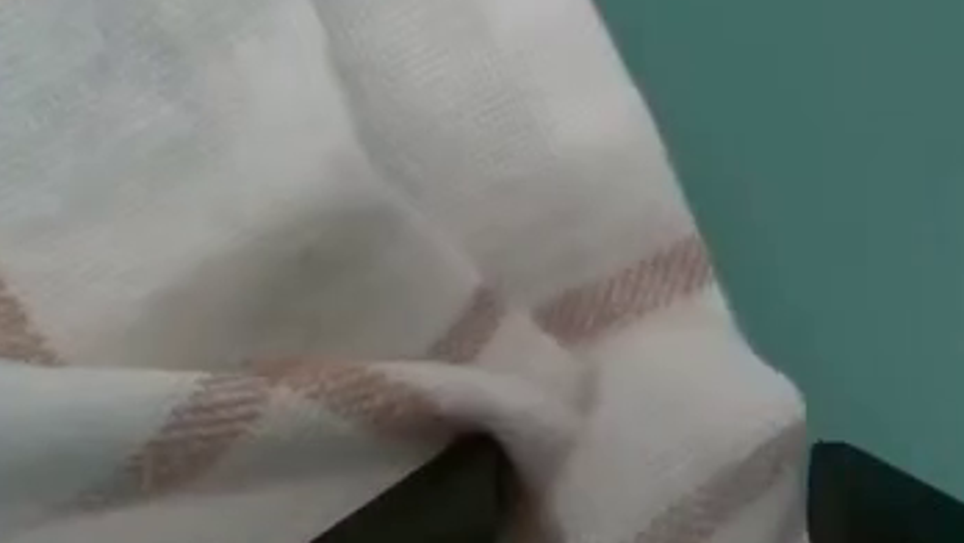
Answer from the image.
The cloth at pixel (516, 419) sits 2 cm from the gripper's fingertips.
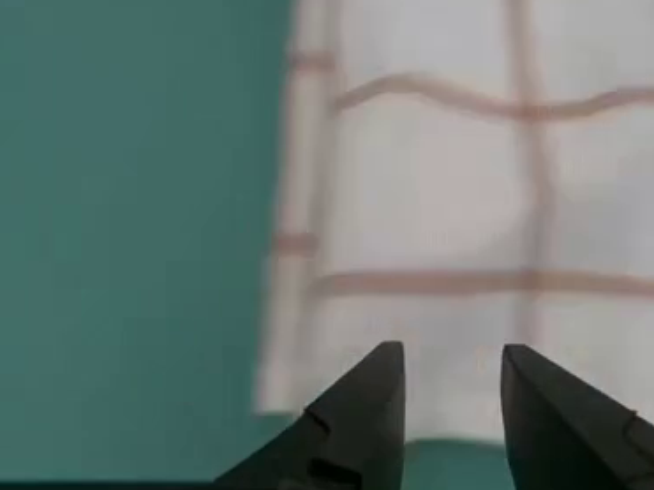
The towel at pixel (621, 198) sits 11 cm from the gripper's fingertips.
